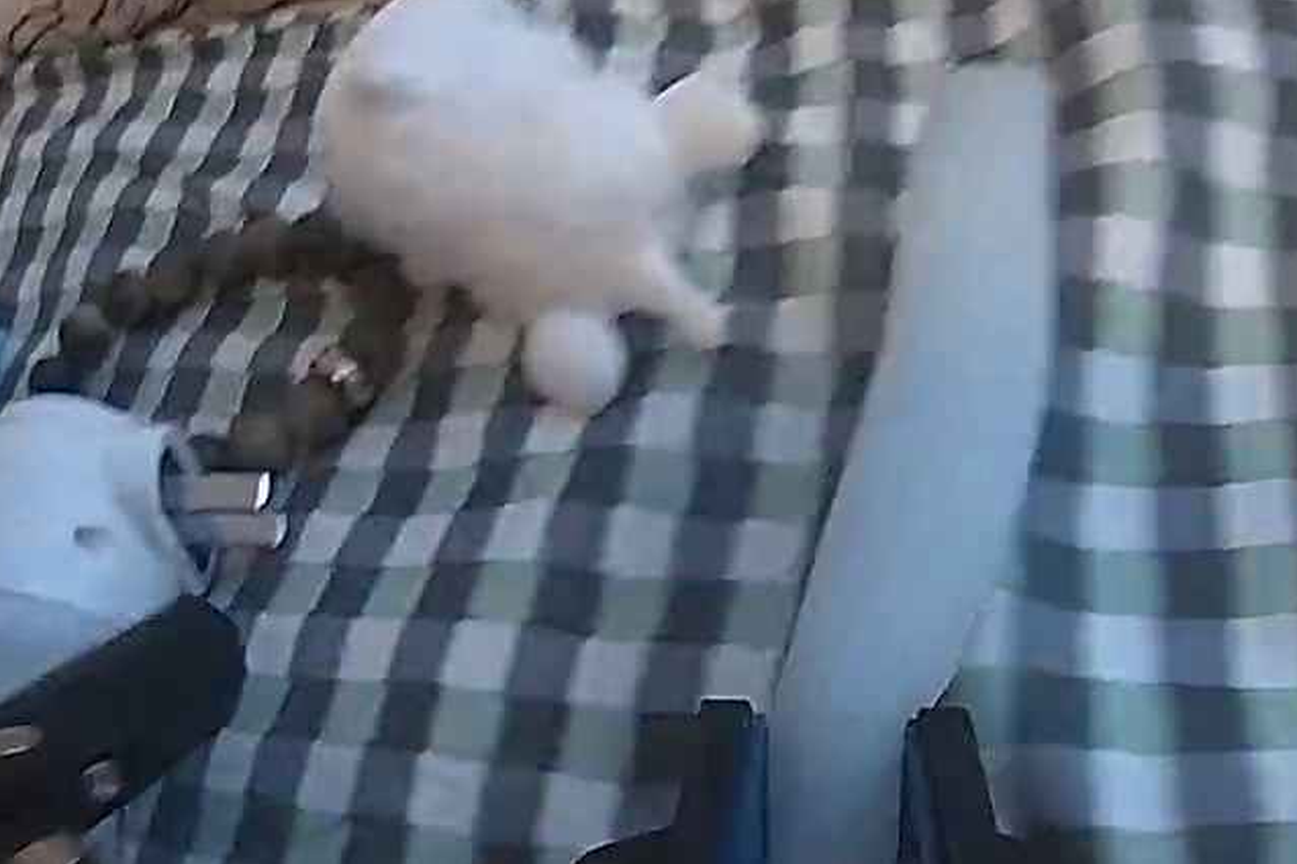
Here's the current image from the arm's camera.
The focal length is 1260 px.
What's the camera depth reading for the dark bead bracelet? about 209 millimetres
